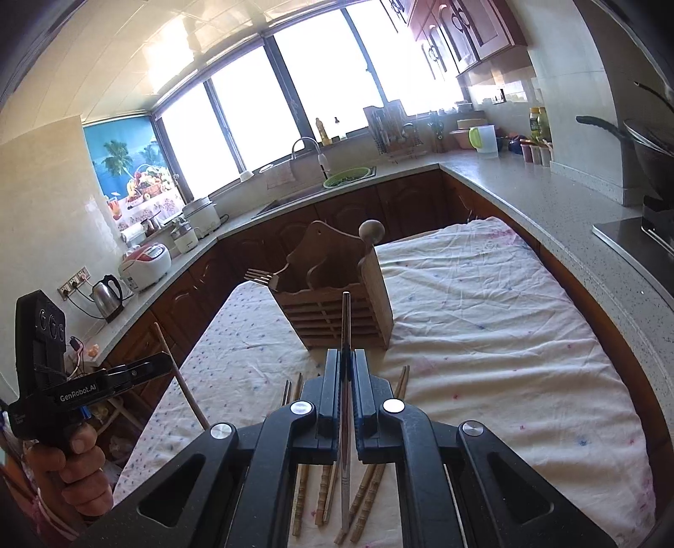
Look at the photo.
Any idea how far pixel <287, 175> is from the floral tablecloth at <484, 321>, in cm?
Best guess: 182.1 cm.
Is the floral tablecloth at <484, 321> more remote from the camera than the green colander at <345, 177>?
No
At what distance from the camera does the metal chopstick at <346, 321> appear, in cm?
The camera is 14.4 cm from the metal chopstick at <346, 321>.
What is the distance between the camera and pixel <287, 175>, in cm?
Close to 178.8 cm.
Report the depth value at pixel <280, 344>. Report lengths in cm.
Close to 46.1 cm.
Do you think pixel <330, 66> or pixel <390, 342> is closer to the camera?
Looks like pixel <390, 342>.
